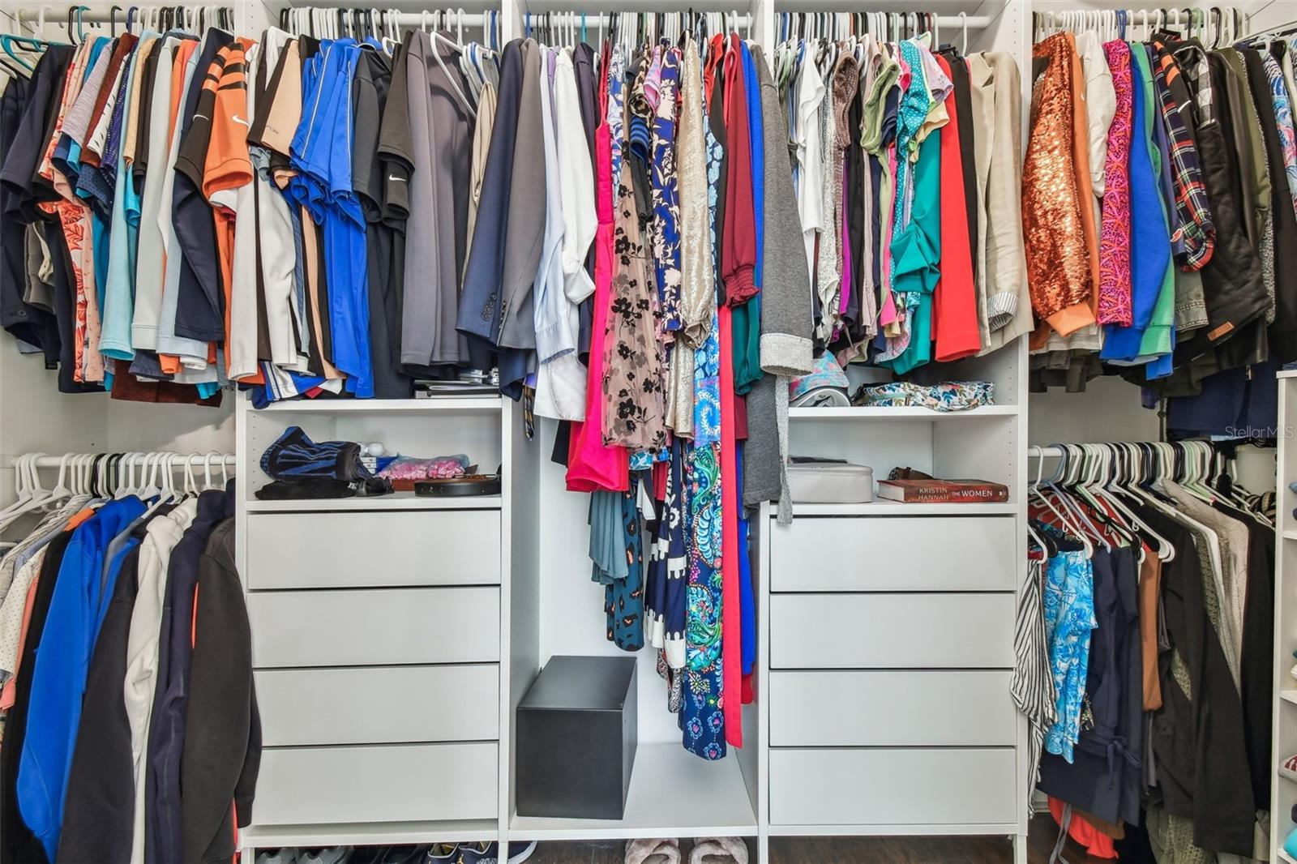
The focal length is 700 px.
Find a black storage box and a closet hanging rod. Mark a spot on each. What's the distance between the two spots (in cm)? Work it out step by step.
Black storage box: pixel (577, 738), depth ≈ 153.4 cm
Closet hanging rod: pixel (174, 464), depth ≈ 159.4 cm
Gap in the image plane ≈ 110.9 cm
Depth gap = 159.4 − 153.4 = 6.0 cm
Total distance = √(gap in the image plane² + depth gap²) = √(110.9² + 6.0²) = 111.1 cm
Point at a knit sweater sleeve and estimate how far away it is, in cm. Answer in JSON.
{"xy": [781, 246], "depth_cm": 140.7}
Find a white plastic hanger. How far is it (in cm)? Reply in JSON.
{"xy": [1056, 511], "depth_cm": 160.5}
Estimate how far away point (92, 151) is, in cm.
135.5
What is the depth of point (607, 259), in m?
1.405
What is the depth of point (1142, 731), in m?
1.457
